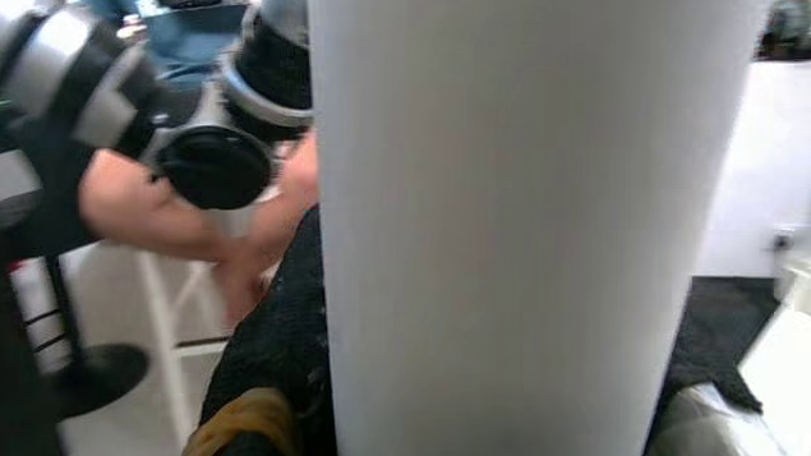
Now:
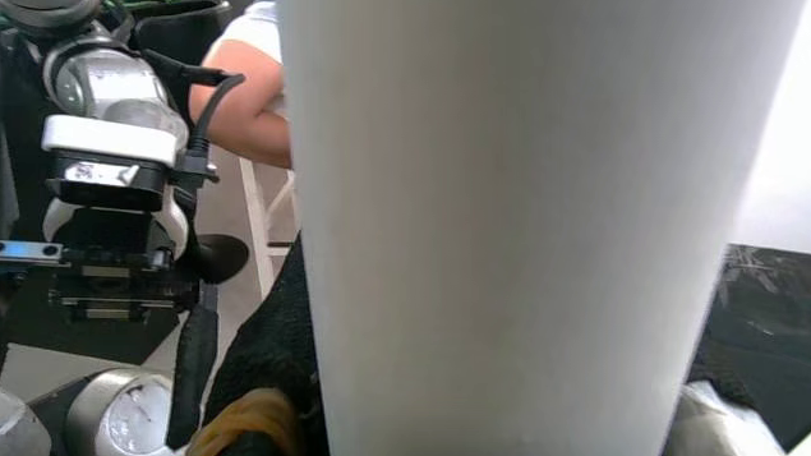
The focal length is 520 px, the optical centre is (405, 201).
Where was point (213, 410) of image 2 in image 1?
on the gripper
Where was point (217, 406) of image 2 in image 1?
on the gripper
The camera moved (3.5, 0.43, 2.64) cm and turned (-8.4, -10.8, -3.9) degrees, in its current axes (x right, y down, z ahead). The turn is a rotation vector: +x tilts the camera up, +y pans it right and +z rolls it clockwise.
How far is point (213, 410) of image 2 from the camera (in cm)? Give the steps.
In image 1: it moves with the camera, so can't triangulate
Depth by eye ≈ 7.3 cm
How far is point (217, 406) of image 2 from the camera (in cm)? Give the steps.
In image 1: it moves with the camera, so can't triangulate
Depth by eye ≈ 7.2 cm
